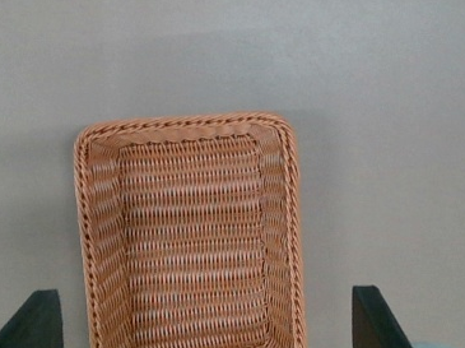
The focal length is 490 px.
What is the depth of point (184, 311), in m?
0.62
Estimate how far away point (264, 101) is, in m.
0.60
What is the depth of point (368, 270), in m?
0.62
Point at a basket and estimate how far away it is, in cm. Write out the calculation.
Position in the image: (187, 198)
Edge pixels: (84, 269), (300, 256)
Size in pixels = sqrt((300 - 84)^2 + (269 - 256)^2) = 216 px
True size: about 24.5 cm
Distance from the camera = focal length * true size / size in pixels = 490 * 24.5 / 216 = 55.6 cm
